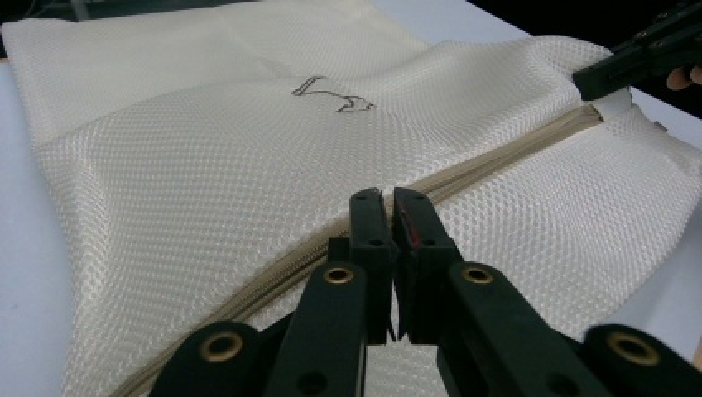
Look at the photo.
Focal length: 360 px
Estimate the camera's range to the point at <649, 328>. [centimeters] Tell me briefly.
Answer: Roughly 24 cm from the viewpoint.
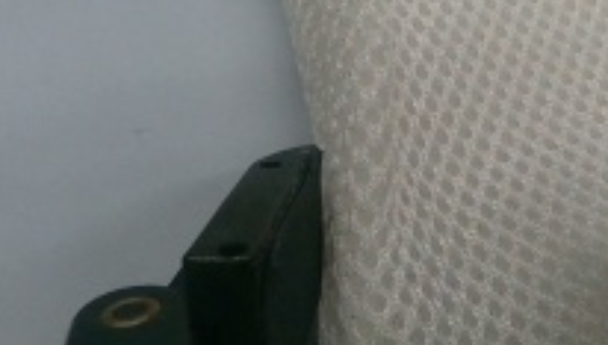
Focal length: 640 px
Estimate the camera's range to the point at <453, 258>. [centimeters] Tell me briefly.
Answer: Roughly 10 cm from the viewpoint.
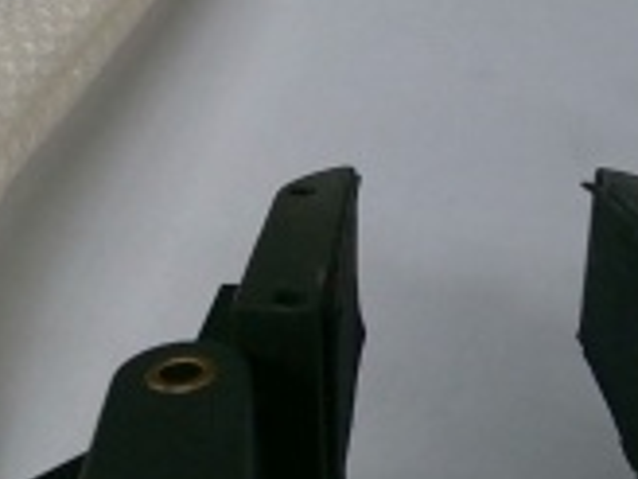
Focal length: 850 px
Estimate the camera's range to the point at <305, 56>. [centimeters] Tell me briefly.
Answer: Roughly 20 cm from the viewpoint.
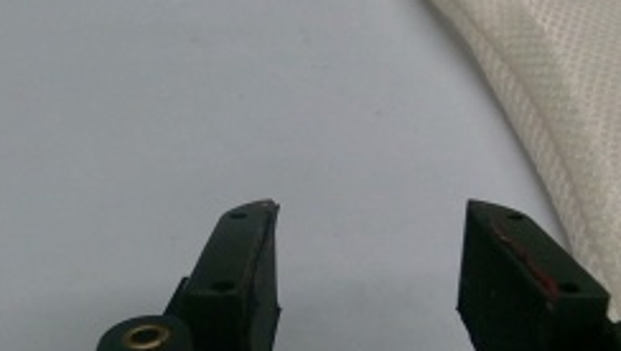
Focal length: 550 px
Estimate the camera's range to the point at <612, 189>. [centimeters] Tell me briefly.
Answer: Roughly 19 cm from the viewpoint.
